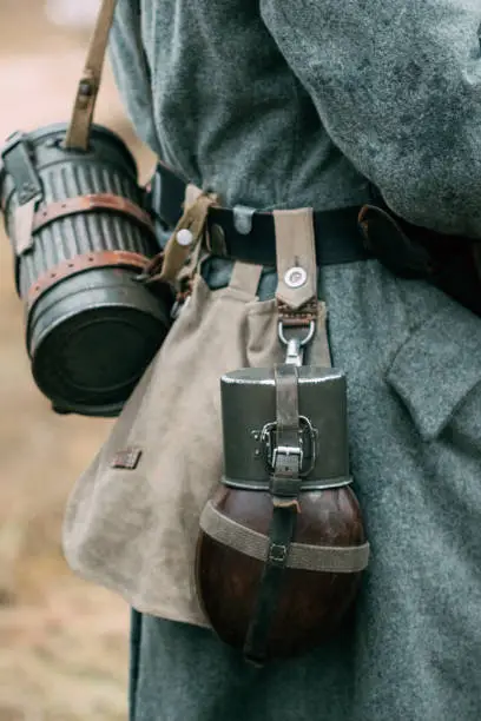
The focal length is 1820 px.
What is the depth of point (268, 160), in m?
1.491
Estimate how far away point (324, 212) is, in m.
1.472
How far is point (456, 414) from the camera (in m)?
1.431
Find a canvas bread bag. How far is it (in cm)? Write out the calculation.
Pixel: (180, 436)
Endpoints: (110, 588), (290, 213)
Apparent size = √((290 - 110)² + (588 - 213)²) = 416 px
Real size ≈ 33.9 cm
Depth = focal length × real size / apparent size = 1820 × 33.9 / 416 = 148.3 cm
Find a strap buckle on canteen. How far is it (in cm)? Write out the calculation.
Pixel: (290, 452)
Endpoints: (263, 449), (316, 449)
Apparent size = 316 - 263 = 53 px
Real size ≈ 4.0 cm
Depth = focal length × real size / apparent size = 1820 × 4.0 / 53 = 137.4 cm
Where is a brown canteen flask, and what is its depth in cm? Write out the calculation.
Pixel: (281, 515)
Endpoints: (271, 659), (290, 366)
Apparent size = √((290 - 271)² + (659 - 366)²) = 294 px
Real size ≈ 22.2 cm
Depth = focal length × real size / apparent size = 1820 × 22.2 / 294 = 137.4 cm
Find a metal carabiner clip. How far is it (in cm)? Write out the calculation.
Pixel: (295, 343)
Endpoints: (290, 364), (311, 321)
Apparent size = √((311 - 290)² + (364 - 321)²) = 48 px
Real size ≈ 3.8 cm
Depth = focal length × real size / apparent size = 1820 × 3.8 / 48 = 144.1 cm
